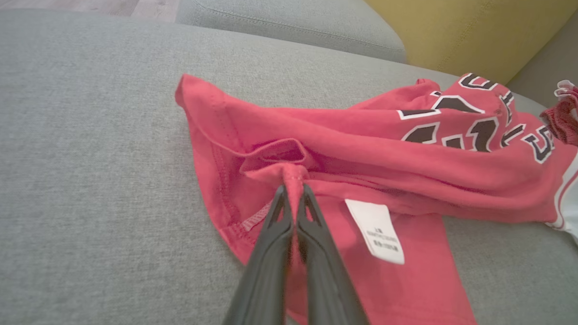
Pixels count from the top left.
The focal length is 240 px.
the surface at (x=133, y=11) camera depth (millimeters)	1074
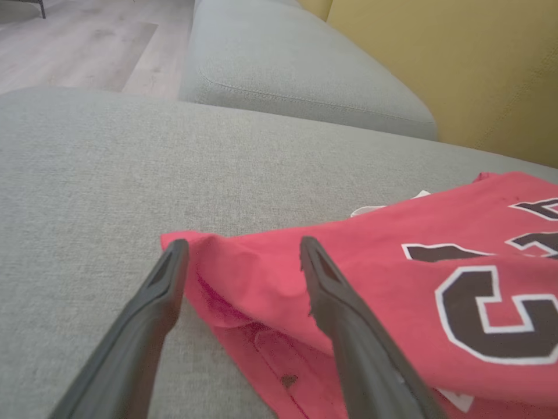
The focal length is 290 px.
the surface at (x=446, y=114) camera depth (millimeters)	714
